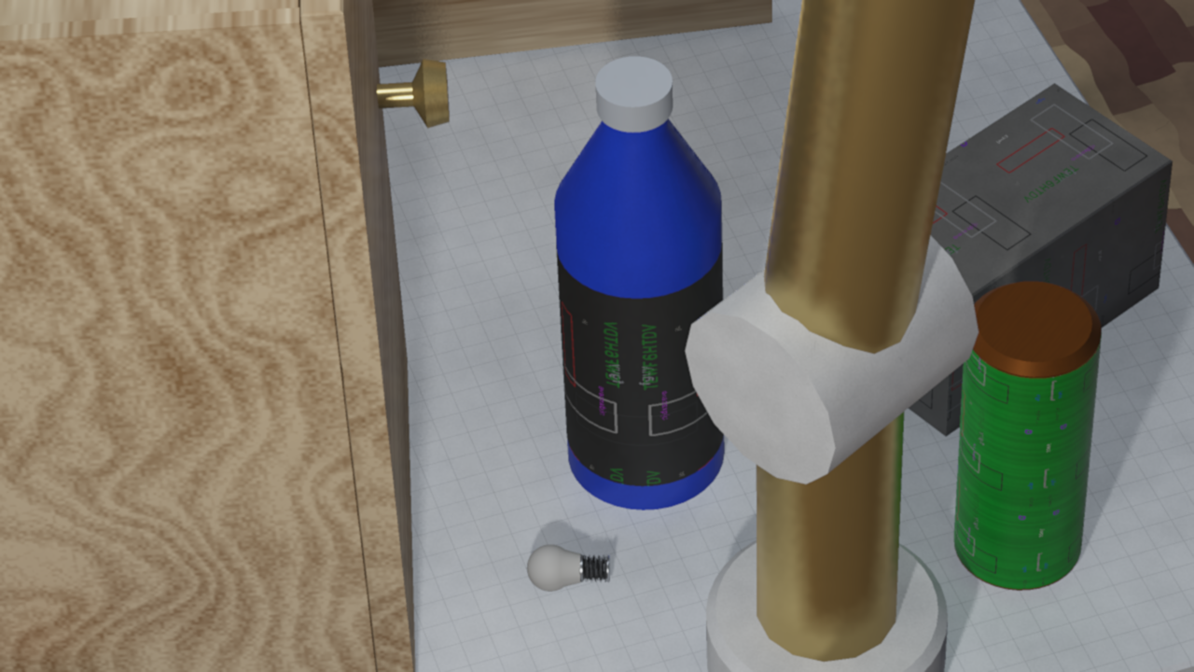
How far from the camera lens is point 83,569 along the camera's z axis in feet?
4.544

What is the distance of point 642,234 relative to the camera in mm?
1425

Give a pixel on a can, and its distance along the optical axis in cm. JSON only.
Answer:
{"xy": [1026, 435], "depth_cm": 142.3}

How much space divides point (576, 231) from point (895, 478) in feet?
0.547

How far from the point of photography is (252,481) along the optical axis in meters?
1.355

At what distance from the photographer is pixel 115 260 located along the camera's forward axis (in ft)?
4.172

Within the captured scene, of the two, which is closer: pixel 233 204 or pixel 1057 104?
pixel 233 204

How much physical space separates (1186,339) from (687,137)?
259mm

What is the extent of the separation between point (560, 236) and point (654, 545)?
0.150m

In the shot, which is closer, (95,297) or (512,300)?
(95,297)

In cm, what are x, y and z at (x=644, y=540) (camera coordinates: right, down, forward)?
(2.0, 8.6, 152.0)

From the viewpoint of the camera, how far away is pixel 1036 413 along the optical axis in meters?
1.414

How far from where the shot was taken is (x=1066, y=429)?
1.425 metres

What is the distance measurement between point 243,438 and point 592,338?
0.612ft

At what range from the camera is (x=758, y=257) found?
1.639 m

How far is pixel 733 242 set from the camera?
1.647 meters

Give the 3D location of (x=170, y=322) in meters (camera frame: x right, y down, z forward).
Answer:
(-0.153, -0.005, 1.294)

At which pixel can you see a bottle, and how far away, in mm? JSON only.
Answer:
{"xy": [637, 297], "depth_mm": 1443}

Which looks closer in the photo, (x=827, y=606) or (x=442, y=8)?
(x=827, y=606)
